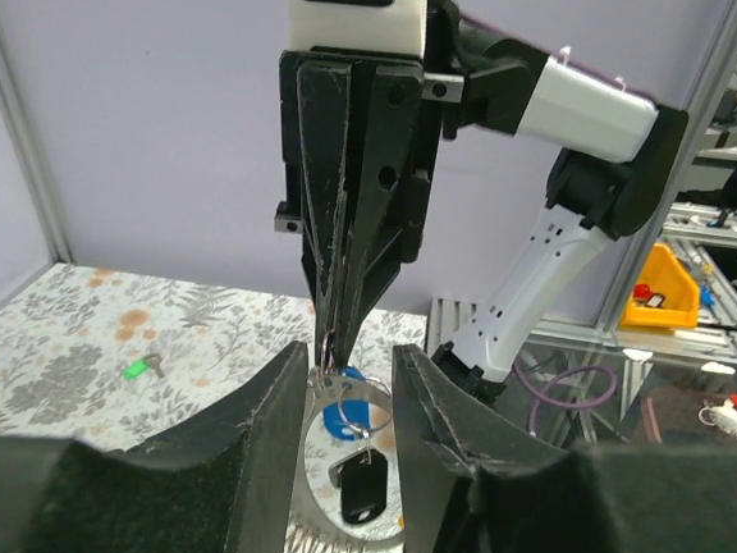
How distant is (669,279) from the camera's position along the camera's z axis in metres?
0.920

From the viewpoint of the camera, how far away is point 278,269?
926mm

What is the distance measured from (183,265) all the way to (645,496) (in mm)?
996

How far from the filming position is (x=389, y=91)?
7.91 inches

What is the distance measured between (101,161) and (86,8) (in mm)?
241

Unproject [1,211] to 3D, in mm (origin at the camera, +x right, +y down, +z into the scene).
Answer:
(-626, -110, 831)

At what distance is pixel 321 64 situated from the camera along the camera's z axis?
0.658ft

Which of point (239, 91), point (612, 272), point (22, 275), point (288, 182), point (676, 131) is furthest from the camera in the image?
point (22, 275)

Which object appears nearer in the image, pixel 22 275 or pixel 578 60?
pixel 578 60

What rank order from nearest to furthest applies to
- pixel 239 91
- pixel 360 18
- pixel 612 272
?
pixel 360 18
pixel 239 91
pixel 612 272

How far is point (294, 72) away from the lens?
0.208m

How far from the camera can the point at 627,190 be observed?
47.2cm

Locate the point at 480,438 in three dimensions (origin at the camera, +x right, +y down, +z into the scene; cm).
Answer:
(1.7, 2.5, 7.7)

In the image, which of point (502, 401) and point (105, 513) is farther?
point (502, 401)

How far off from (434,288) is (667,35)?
49.4cm

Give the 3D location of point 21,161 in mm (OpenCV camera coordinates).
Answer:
(-607, -200, 854)

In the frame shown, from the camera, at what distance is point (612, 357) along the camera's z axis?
2.679ft

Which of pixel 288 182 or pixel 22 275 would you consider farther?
pixel 22 275

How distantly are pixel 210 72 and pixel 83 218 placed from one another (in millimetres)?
401

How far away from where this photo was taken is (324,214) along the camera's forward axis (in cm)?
20.8

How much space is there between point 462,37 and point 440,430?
0.972ft

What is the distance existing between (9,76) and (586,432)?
103.4 centimetres

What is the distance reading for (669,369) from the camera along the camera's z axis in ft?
2.624
